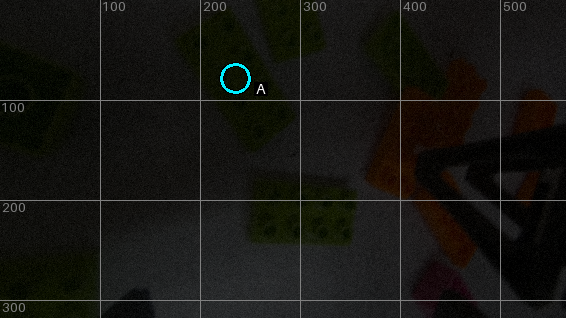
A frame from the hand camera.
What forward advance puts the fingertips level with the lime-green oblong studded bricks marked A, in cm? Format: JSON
{"result_cm": 8.0}

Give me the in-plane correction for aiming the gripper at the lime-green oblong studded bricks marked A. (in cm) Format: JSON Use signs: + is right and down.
{"right_cm": -2.9, "down_cm": -4.8}

